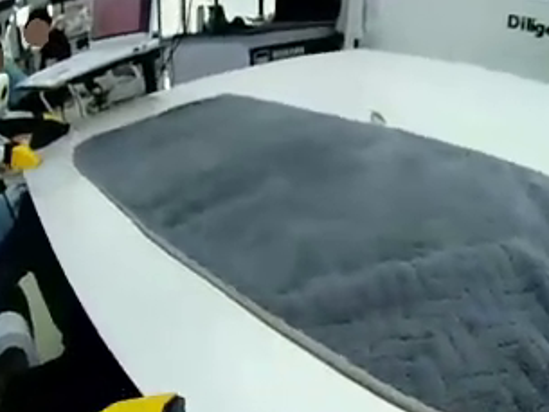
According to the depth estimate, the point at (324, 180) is 36 centimetres from the camera.
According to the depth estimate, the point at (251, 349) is 21 centimetres from the camera.
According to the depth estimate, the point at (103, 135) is 59 centimetres from the camera.
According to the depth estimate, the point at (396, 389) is 17 centimetres from the camera.
